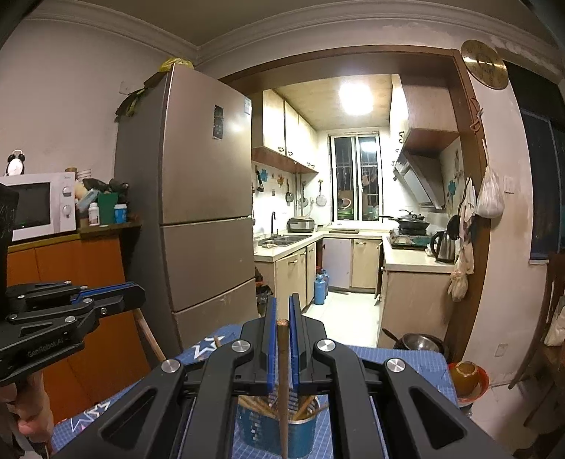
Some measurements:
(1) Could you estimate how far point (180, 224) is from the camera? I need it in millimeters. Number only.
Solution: 829
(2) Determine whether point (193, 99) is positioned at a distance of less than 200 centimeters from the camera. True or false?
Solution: true
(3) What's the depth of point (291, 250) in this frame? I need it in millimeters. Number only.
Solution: 1977
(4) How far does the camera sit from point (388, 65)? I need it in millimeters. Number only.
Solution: 1066
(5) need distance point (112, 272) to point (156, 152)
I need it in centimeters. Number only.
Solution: 53.8
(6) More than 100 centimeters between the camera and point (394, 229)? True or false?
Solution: true
